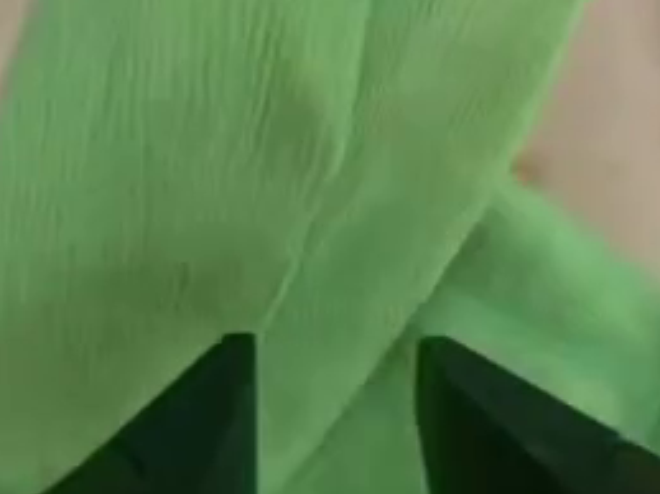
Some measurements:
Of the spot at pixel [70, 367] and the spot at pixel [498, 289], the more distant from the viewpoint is the spot at pixel [498, 289].
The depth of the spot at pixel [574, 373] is six inches.
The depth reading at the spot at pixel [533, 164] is eight inches.
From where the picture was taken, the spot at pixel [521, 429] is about three inches away.
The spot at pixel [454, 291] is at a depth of seven inches.
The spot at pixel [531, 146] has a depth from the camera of eight inches.
